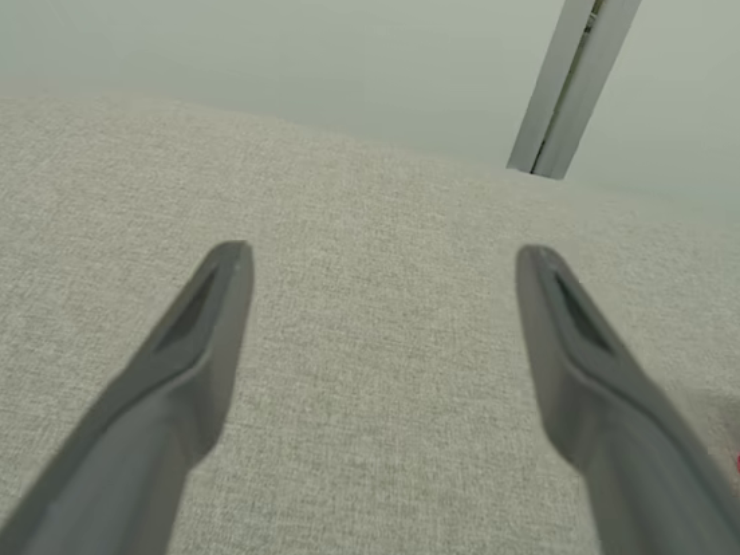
Report the depth value at the surface at [494, 146].
A. 114.4 in
B. 59.7 in
C. 31.2 in
D. 16.3 in
C
What's the distance from my viewpoint to the surface at [499, 339]?
A. 12.0 in
B. 5.9 in
A
is the surface at [465, 152] further away than 20 in from cam
A. Yes
B. No
A
how much further is the surface at [359, 390] than the surface at [172, 444] from the cam
A. 4.0 in
B. 2.1 in
C. 7.4 in
C
